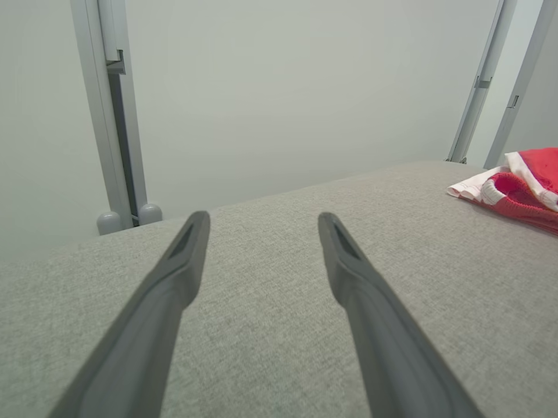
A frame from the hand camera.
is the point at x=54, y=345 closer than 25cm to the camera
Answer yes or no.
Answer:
Yes.
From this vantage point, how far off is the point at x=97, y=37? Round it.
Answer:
38cm.
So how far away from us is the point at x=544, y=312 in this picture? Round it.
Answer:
18cm.
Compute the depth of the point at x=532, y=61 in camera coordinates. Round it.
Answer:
80cm.
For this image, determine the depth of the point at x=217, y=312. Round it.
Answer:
16cm.
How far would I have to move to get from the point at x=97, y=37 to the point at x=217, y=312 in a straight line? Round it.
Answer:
43cm.
